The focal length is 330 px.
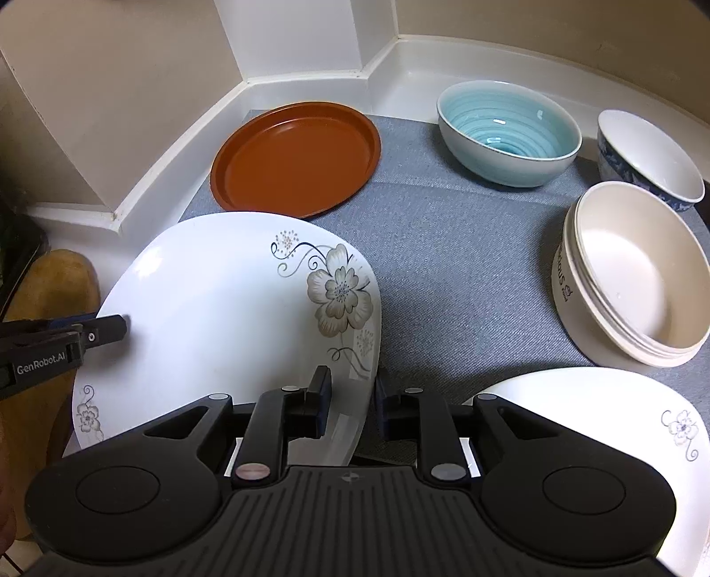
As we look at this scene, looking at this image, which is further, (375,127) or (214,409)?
(375,127)

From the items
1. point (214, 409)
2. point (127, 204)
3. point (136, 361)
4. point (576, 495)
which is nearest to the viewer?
point (576, 495)

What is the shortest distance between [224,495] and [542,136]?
0.317 meters

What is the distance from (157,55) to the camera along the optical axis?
7.63 inches

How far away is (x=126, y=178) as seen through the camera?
22.0 cm

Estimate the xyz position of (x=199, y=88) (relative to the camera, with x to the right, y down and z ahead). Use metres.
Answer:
(-0.157, -0.210, 0.257)

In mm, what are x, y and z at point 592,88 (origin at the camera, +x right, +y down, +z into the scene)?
(303, -268, 277)

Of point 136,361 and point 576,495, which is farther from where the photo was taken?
point 136,361

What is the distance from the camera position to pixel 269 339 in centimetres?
18.1

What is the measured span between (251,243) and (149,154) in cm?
15.9

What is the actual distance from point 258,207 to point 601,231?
258 mm

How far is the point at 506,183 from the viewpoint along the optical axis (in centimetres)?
21.8

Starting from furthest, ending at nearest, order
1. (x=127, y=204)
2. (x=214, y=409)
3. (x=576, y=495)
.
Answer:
(x=127, y=204), (x=214, y=409), (x=576, y=495)

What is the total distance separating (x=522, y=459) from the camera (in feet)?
0.187

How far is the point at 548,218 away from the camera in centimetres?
21.5

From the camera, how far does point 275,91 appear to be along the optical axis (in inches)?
12.11

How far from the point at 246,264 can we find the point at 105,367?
0.120 meters

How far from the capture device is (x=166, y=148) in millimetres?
250

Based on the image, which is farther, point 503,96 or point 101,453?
point 503,96

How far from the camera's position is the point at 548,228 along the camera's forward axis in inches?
8.30

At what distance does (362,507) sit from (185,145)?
0.319m

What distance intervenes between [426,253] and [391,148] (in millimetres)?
117

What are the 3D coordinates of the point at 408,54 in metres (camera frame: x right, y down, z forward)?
(0.068, -0.317, 0.344)
